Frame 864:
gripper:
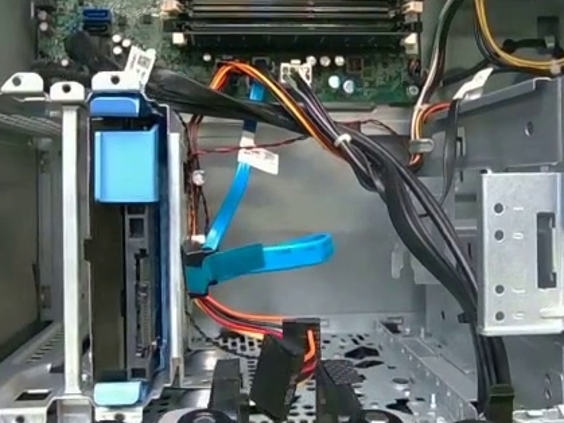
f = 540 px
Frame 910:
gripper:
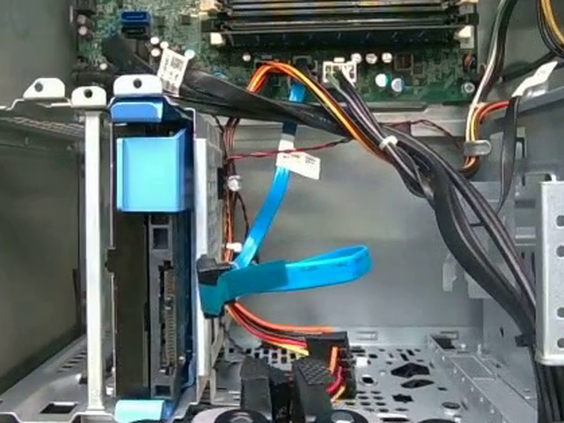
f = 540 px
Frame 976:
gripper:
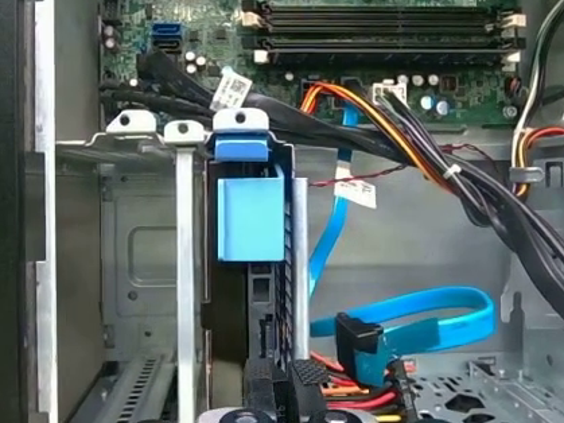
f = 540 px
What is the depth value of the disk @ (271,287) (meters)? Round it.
about 0.17 m
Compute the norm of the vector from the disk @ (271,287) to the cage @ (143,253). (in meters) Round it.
about 0.16 m
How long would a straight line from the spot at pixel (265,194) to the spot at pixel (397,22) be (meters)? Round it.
about 0.18 m
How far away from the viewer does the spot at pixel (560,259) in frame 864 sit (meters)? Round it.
about 0.21 m
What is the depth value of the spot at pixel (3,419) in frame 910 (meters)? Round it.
about 0.19 m
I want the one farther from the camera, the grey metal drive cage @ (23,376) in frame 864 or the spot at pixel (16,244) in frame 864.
the spot at pixel (16,244) in frame 864
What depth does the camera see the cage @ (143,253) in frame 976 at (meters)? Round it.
about 0.32 m
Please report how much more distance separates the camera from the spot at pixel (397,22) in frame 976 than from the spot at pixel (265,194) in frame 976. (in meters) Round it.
about 0.13 m
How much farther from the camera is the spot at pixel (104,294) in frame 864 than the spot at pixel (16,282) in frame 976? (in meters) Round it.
0.05 m
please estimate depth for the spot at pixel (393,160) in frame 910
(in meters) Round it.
about 0.27 m
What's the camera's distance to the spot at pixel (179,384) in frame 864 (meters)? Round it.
about 0.22 m
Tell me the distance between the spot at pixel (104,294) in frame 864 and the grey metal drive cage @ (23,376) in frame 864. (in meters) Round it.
about 0.06 m
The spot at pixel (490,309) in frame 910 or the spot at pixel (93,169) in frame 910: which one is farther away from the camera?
the spot at pixel (490,309) in frame 910
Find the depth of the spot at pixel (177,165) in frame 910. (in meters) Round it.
about 0.19 m
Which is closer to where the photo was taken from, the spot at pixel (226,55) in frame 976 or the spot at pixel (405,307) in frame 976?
the spot at pixel (405,307) in frame 976
